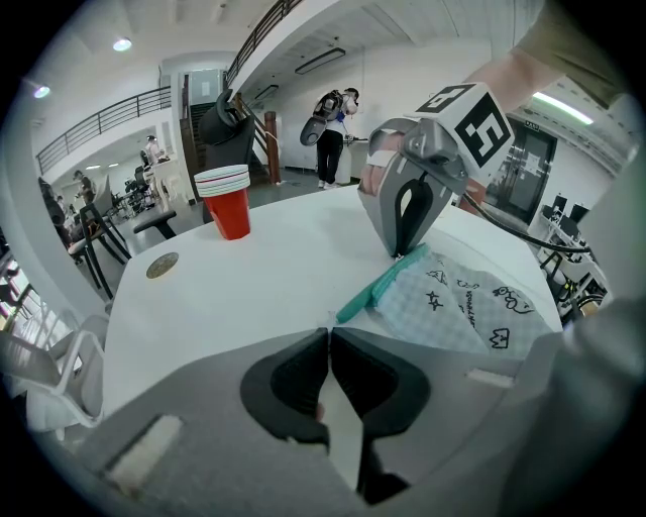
Tell me the distance between the camera and the point at (344, 188). In inches, please. A rough figure will do.
18
In terms of distance from the camera, does the point at (246, 285) exceed the point at (233, 192)?
No
For this image, determine the depth of the point at (228, 198). In inches, please. A rough figure will do.
7
Looking at this photo, what's the depth of the point at (350, 176) (inches)? A rough figure will do.
100
Tell me how far into the scene the point at (252, 197) sits, measured from the camera. In inches, please. A rough figure will do.
79
Depth reading at the point at (324, 332) (inches)? A rough figure will do.
4
